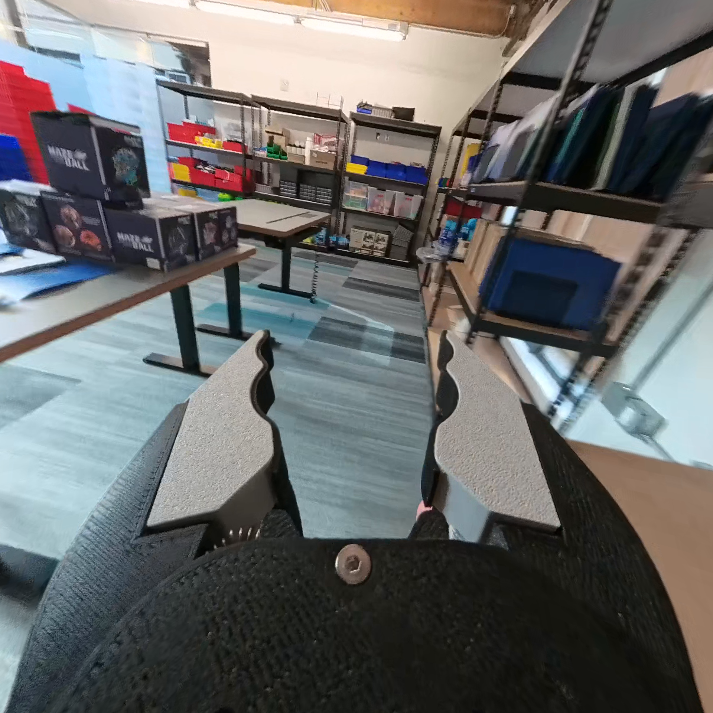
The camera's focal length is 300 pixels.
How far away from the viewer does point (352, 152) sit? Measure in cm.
About 465.8cm.
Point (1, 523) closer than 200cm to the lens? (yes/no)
Yes.
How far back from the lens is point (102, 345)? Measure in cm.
About 184.4cm.
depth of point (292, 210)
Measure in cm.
About 249.2cm.
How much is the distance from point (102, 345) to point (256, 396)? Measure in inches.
About 91.7in.
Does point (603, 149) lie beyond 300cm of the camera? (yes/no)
No.
